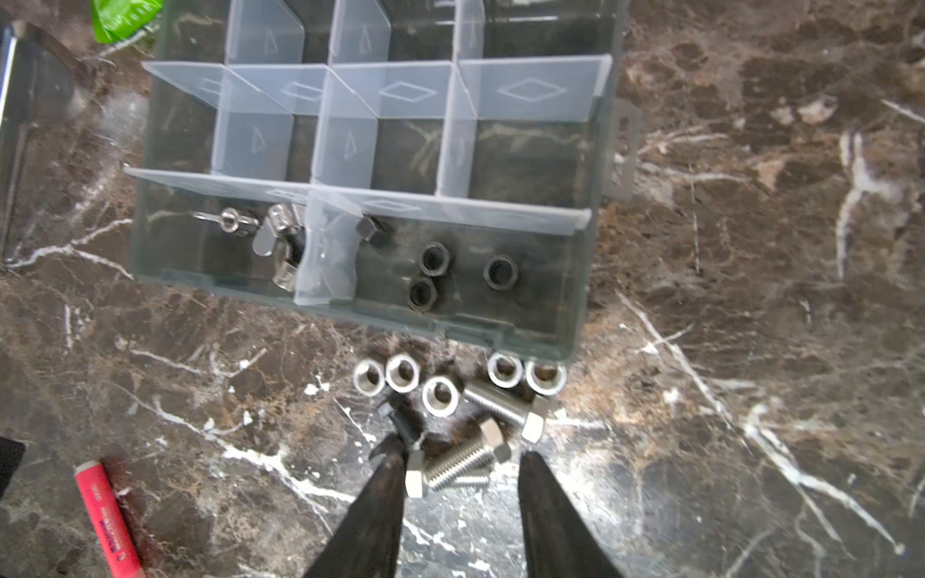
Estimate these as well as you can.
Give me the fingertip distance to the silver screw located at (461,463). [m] The gap is 0.103 metres.
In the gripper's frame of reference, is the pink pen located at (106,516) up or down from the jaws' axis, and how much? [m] It's 0.199 metres down.
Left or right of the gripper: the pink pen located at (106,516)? Left, as far as I can tell.
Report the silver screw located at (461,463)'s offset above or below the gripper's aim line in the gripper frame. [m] It's 0.081 metres down in the gripper's frame.
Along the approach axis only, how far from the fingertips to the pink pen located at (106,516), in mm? It's 105 millimetres.
